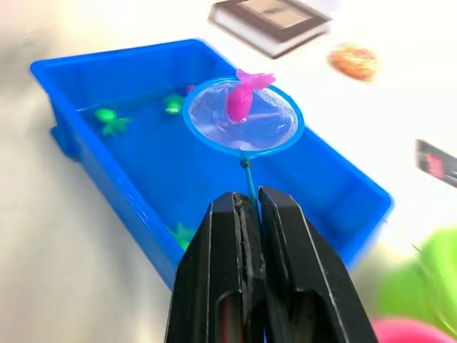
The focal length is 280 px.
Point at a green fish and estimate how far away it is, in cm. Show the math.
Position in the image: (107, 116)
Edges: (96, 117), (124, 130)
Apparent size = sqrt((124 - 96)**2 + (130 - 117)**2) = 31 px
Physical size ~ 3.2 cm
Distance from the camera = focal length * physical size / apparent size = 280 * 3.2 / 31 = 28.9 cm
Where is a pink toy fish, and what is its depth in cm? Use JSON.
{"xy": [240, 98], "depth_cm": 17.7}
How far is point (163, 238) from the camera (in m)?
0.170
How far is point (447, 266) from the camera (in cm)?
19.4
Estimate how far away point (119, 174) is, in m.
0.193
